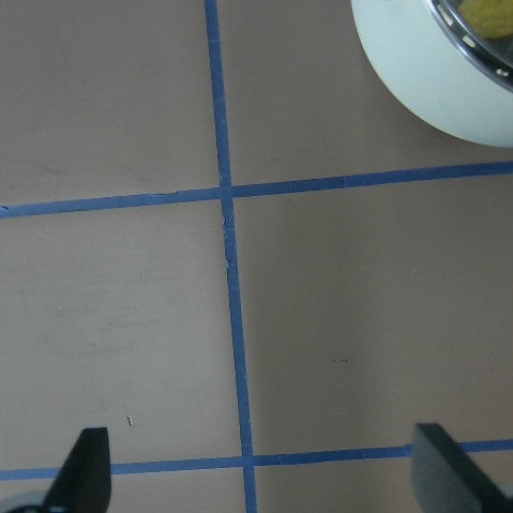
Operator: Looking at the image, is the corn situated on the gripper's left or right?
(1) right
(2) left
Robot: 1
Operator: Report the distance the corn lies ahead of the fingertips along the gripper's heading.
(1) 31.0 cm
(2) 6.2 cm
(3) 10.6 cm
(4) 18.2 cm
Robot: 4
Operator: To have my jaws aim straight at the corn, which way in my camera view: up or down?
(1) up
(2) down
Robot: 1
